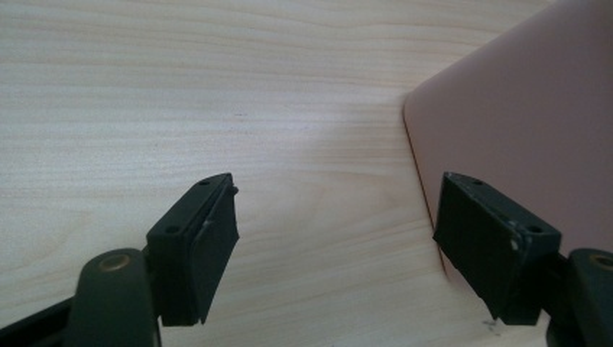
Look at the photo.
How far into the scene is the box seen at x=521, y=123, counting from the camera? Round it. Answer: Looks like 14 centimeters.
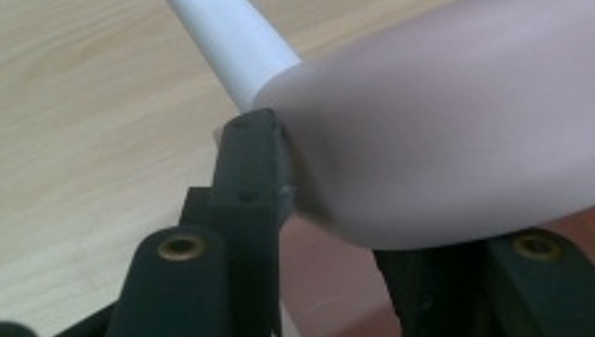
How far into the scene is the surface at x=541, y=101, counting from the camera? Round it. Answer: Looks like 7 centimeters.
